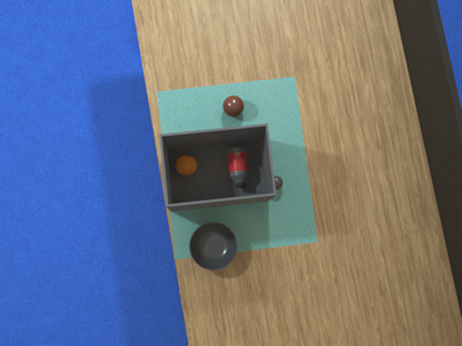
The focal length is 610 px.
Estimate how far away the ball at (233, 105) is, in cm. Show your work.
Physical size ≈ 6.3 cm
Opposite edges: (233, 95), (233, 116)
Apparent size = 116 - 95 = 21 px
Depth = focal length * physical size / apparent size = 610 * 6.3 / 21 = 183.0 cm
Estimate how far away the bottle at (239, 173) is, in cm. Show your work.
Physical size ≈ 11.9 cm
Opposite edges: (236, 148), (241, 187)
Apparent size = sqrt((241 - 236)^2 + (187 - 148)^2) = 39 px
Depth = focal length * physical size / apparent size = 610 * 11.9 / 39 = 186.1 cm
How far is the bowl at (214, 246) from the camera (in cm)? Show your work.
Physical size ≈ 14.2 cm
Opposite edges: (189, 246), (237, 246)
Apparent size = 237 - 189 = 48 px
Depth = focal length * physical size / apparent size = 610 * 14.2 / 48 = 180.5 cm
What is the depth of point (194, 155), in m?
1.870
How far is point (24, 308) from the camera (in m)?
2.409
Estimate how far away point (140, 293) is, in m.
2.433
